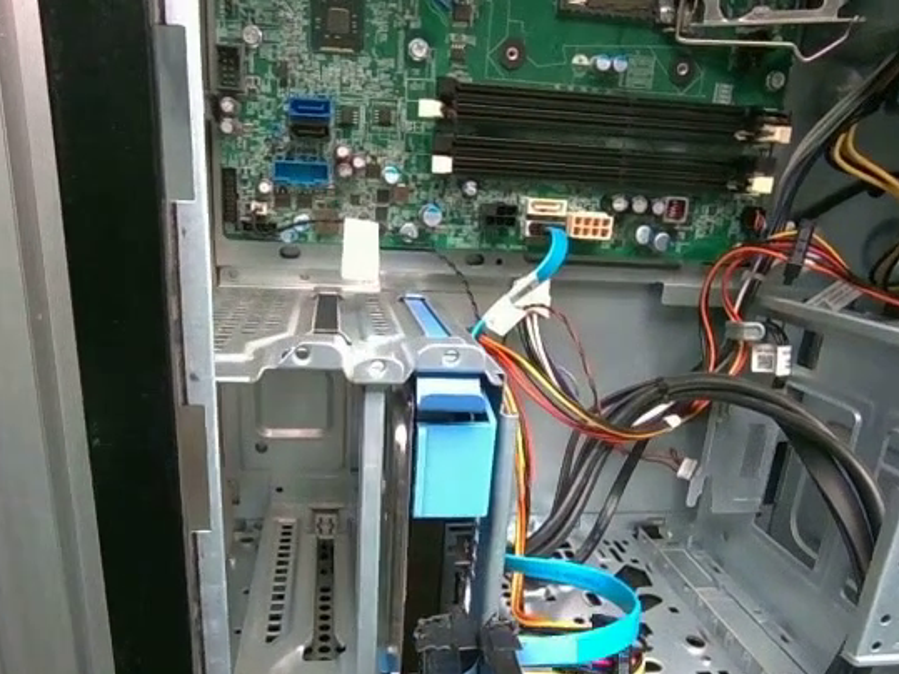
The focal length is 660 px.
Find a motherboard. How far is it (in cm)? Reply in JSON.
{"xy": [464, 124], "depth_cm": 27.2}
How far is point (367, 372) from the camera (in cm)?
16.2
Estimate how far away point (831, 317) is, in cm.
25.6
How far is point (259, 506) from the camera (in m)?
0.339
